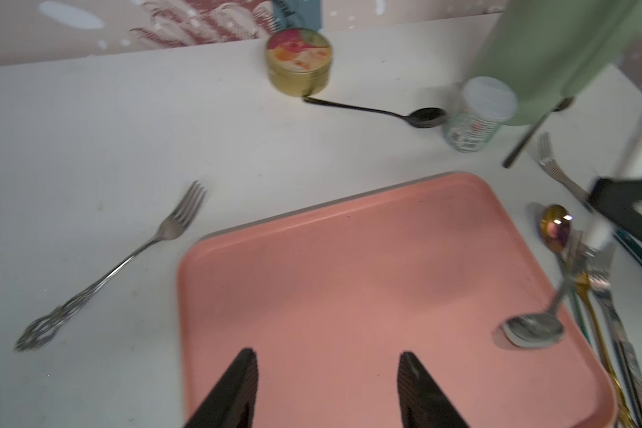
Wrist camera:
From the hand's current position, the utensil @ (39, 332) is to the left.
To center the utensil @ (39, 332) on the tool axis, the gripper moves 26.5cm to the left and 12.6cm down.
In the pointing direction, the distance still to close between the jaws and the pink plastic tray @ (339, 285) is 16.5cm.
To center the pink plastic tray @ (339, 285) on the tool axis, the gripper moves 1.0cm to the right and 11.9cm down.
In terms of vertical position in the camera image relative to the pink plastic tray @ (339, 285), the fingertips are further down.
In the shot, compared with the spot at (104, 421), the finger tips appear higher.
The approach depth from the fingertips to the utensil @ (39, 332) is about 11.6cm.
